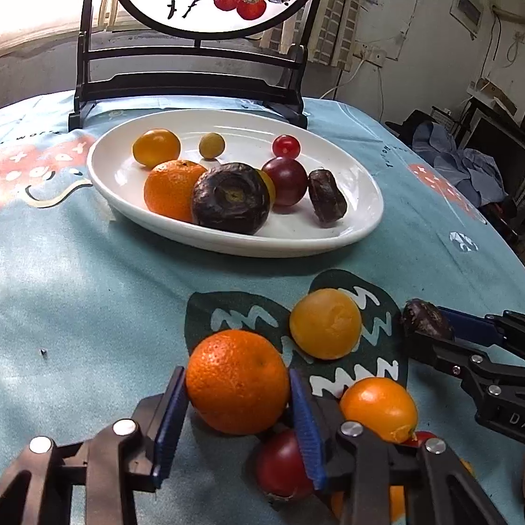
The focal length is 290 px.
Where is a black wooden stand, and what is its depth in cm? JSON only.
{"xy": [190, 89], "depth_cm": 36.4}
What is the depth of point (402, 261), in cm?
22.7
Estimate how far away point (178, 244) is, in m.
0.181
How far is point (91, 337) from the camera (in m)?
0.135
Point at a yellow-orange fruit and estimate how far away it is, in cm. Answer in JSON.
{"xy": [326, 323], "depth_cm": 13.5}
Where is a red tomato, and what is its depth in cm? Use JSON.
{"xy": [282, 465], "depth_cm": 9.5}
